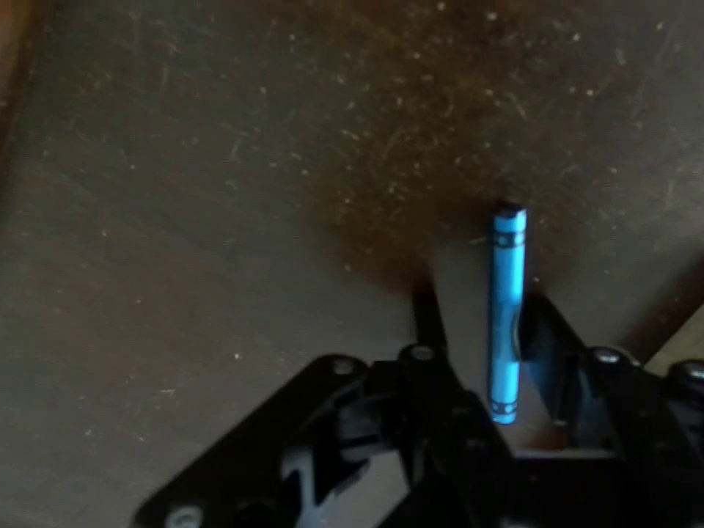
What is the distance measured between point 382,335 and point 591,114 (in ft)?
0.291

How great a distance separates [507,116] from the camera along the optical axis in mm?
143

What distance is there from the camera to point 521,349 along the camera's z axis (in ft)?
0.538

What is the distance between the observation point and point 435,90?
0.462 feet

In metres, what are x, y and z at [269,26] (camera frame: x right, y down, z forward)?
(-0.021, -0.060, 0.137)

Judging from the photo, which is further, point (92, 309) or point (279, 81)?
point (92, 309)

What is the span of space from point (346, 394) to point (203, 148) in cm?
8.1

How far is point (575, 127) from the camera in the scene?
143 mm

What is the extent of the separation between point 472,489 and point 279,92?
0.109 meters

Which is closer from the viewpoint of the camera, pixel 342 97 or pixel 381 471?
pixel 342 97

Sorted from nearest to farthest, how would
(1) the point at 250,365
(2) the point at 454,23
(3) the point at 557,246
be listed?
1. (2) the point at 454,23
2. (3) the point at 557,246
3. (1) the point at 250,365

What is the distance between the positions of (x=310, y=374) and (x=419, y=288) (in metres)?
0.058

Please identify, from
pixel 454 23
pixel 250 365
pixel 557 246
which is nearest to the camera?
pixel 454 23

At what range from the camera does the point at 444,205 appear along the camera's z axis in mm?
153

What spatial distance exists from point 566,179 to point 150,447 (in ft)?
0.544

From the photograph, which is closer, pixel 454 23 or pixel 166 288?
pixel 454 23

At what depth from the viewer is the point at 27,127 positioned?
0.151m

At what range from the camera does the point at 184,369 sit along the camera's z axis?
181 mm

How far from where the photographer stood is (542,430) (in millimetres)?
186

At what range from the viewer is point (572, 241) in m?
0.156

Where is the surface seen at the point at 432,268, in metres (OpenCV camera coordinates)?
(0.024, 0.001, 0.162)

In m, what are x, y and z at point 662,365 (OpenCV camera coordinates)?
(0.098, 0.032, 0.164)

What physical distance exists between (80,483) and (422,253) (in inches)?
6.07
